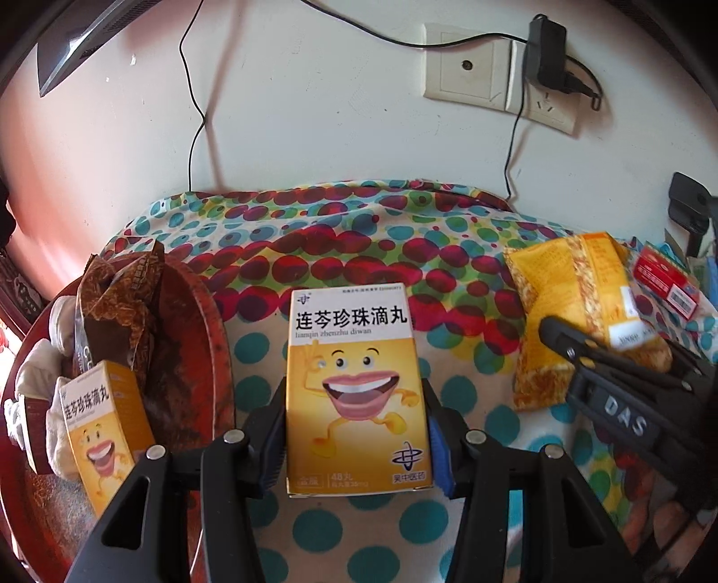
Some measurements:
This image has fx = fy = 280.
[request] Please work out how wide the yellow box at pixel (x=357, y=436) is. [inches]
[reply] Something like 1.9 in.
